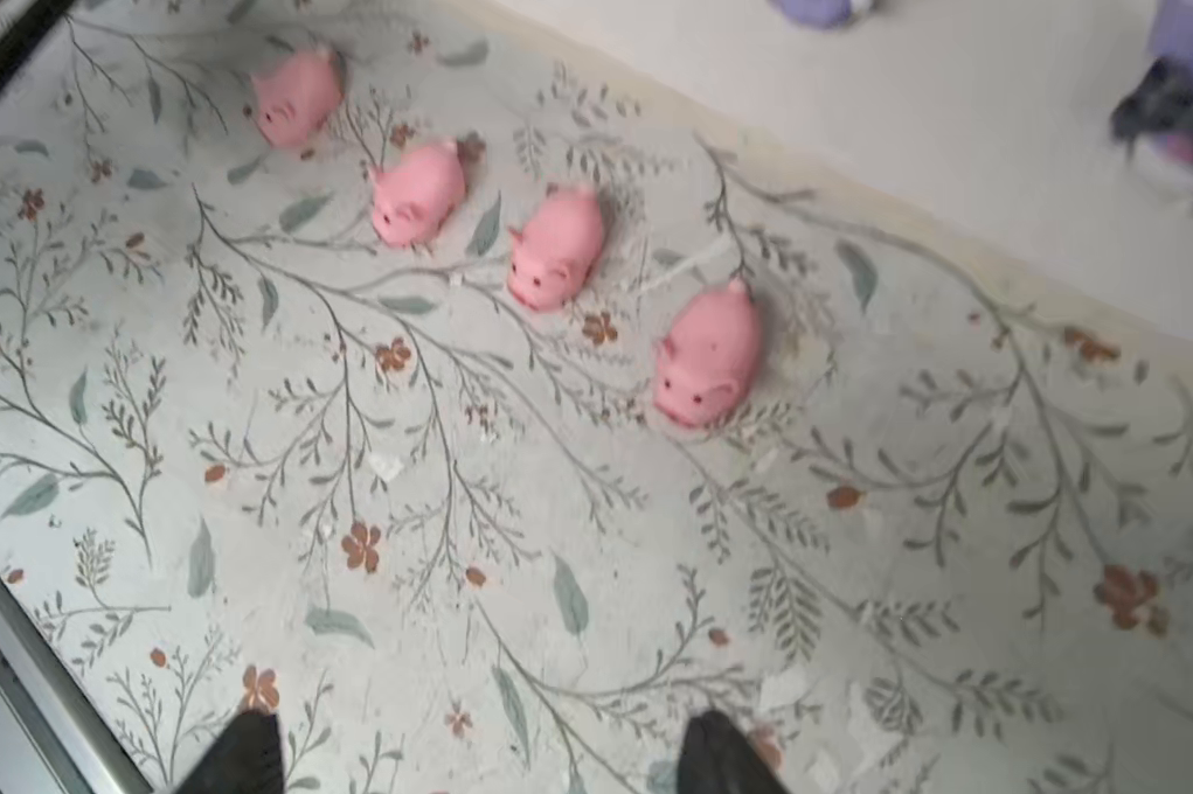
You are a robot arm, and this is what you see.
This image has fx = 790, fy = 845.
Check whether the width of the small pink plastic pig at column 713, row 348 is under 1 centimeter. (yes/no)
No
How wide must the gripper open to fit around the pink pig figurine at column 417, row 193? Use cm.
The pink pig figurine at column 417, row 193: about 3.9 centimeters.
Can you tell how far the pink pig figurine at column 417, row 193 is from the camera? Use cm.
About 33.1 centimeters from the camera.
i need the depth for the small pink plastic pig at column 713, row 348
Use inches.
10.6 inches.
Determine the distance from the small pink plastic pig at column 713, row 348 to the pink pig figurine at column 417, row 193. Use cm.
Best guess: 13.6 centimeters.
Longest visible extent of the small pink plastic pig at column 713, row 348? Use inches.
I'd put the small pink plastic pig at column 713, row 348 at 1.9 inches.
